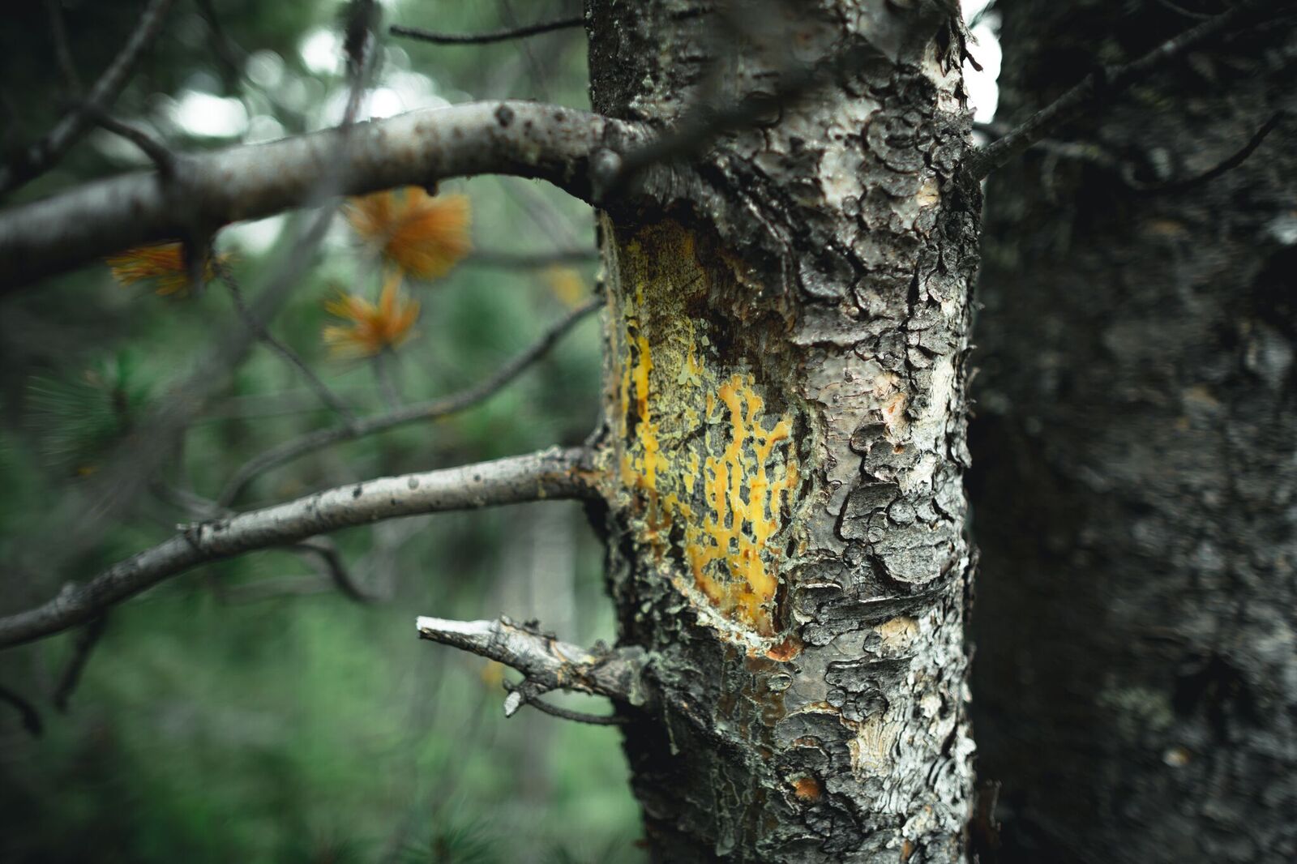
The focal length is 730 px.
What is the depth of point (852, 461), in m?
0.28
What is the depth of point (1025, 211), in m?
0.45
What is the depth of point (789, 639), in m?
0.29
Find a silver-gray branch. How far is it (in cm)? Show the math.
Position in the image: (545, 659)
Edge pixels: (415, 626), (644, 685)
Apparent size = √((644 − 415)² + (685 − 626)²) = 236 px
True size ≈ 10.0 cm
Depth = focal length × true size ÷ apparent size = 730 × 10.0 ÷ 236 = 30.9 cm
